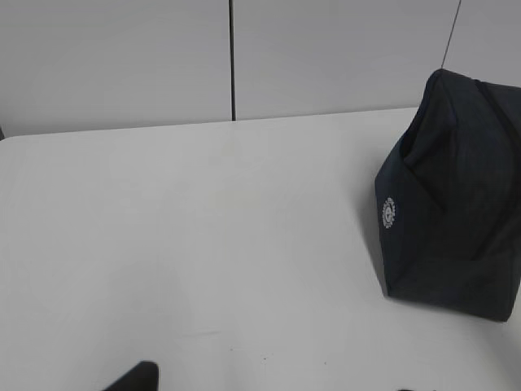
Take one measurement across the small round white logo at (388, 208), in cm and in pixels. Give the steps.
Real size ≈ 3.4 cm
Endpoints: (388, 197), (388, 228)
Size in pixels = 228 - 197 = 31 px
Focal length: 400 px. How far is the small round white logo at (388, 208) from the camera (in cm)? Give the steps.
Distance = focal length × real size / size in pixels = 400 × 3.4 / 31 = 43.9 cm
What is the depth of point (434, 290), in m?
0.394
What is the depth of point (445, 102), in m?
0.377
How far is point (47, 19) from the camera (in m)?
0.566
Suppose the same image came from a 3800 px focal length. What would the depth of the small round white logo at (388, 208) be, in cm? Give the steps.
Distance = focal length × real size / size in pixels = 3800 × 3.4 / 31 = 416.8 cm
